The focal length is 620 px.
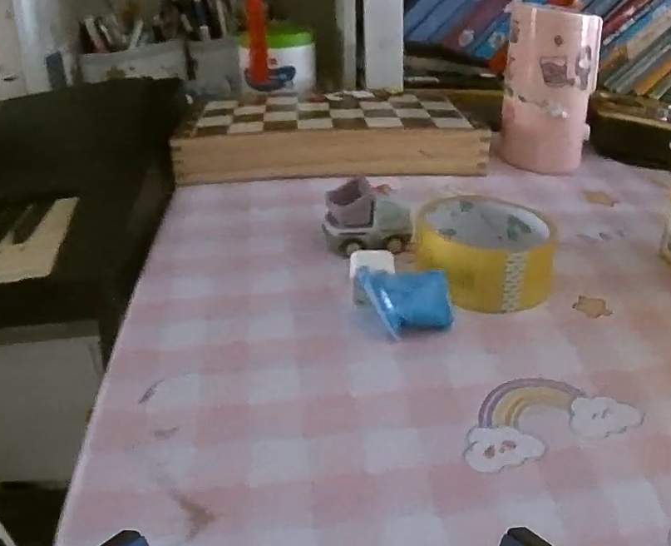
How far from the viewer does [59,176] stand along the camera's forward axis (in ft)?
1.683

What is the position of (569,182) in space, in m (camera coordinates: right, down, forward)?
(0.223, -0.093, 0.568)

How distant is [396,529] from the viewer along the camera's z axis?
23.9 cm

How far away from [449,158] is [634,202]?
17.9cm

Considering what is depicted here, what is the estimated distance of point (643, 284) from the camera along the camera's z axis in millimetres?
410

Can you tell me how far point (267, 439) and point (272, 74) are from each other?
1.742 ft

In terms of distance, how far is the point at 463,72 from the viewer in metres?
0.715

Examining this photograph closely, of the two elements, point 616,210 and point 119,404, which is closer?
point 119,404

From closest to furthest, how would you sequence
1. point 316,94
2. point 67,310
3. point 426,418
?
point 426,418, point 67,310, point 316,94

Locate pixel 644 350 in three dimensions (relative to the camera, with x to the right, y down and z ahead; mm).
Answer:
(188, 41, 343)

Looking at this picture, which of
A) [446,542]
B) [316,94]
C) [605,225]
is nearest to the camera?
[446,542]

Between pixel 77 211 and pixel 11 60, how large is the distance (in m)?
0.385

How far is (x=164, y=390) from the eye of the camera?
1.036 feet

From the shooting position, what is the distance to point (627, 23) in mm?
719

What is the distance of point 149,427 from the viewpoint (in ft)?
0.959

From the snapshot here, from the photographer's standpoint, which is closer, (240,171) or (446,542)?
(446,542)

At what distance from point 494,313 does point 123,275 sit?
0.255 meters

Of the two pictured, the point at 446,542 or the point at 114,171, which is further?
the point at 114,171

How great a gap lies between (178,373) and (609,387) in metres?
0.236

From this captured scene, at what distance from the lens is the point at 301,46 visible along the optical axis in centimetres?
71.4

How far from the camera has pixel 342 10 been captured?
70.0 cm

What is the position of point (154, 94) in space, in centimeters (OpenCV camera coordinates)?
(-19.0, -19.6, 63.0)

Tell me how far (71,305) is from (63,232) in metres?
0.071
